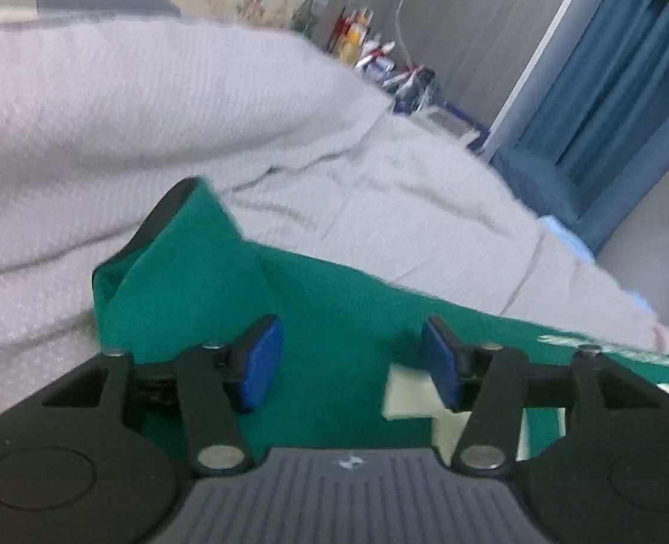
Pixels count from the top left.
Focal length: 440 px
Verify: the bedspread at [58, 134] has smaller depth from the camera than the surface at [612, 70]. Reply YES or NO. YES.
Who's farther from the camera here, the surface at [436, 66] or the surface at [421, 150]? The surface at [436, 66] is deeper.
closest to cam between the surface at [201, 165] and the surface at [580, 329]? The surface at [201, 165] is nearer.
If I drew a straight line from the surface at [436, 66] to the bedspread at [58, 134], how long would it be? Around 116.9 cm.
